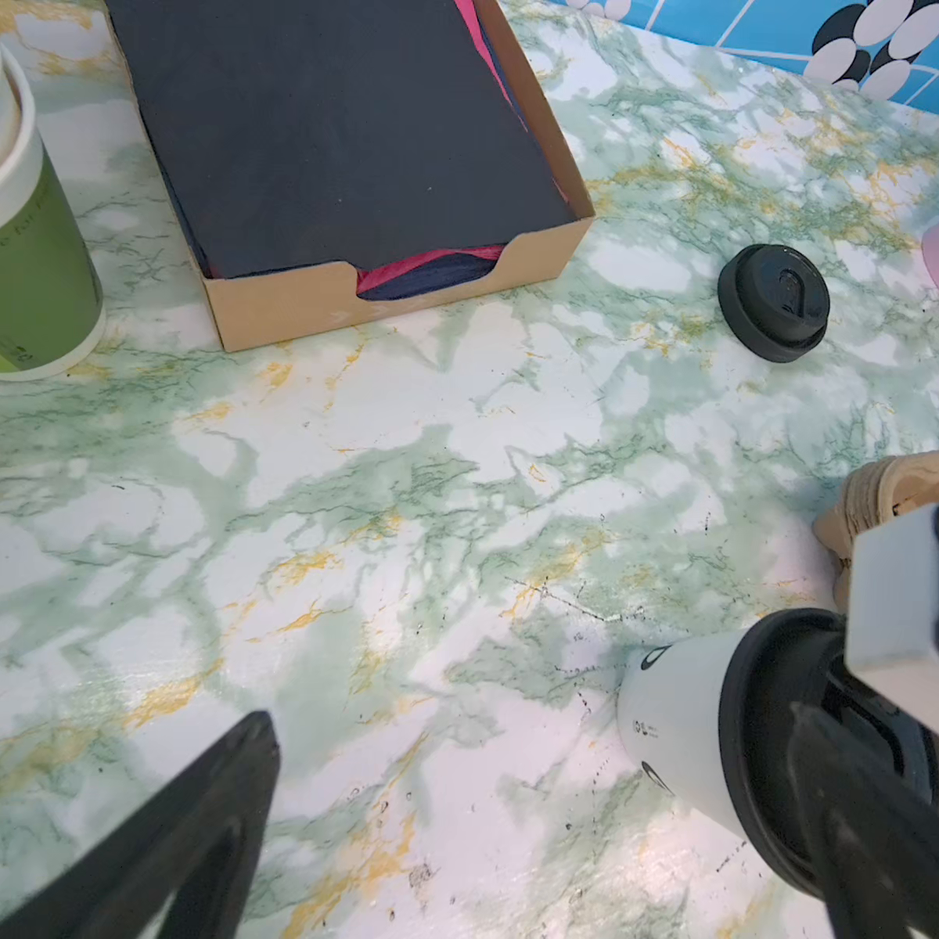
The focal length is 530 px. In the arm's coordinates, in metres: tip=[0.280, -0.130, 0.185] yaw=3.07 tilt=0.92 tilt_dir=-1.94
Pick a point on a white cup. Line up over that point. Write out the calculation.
White cup: pixel (667, 731)
Spot straight below the gripper: (388, 701)
Error right in the image ~ 0.113 m
Error up in the image ~ -0.010 m
Image right, in the arm's axes = (cos(yaw), sin(yaw)) = (cos(3.07), sin(3.07)) = (-0.997, 0.072)
Image up, in the arm's axes = (-sin(yaw), cos(yaw)) = (-0.072, -0.997)
Move = error right * image right + error up * image up = 0.113 * (-0.997, 0.072) + (-0.010) * (-0.072, -0.997) = (-0.112, 0.018) m
Target = tip + move = (0.280, -0.130) + (-0.112, 0.018) = (0.168, -0.112) m
Distance to move = sqrt((-0.112)**2 + 0.018**2) = 0.113 m
Already lined up (within 0.02 m)? 0.113 >= 0.02, so no
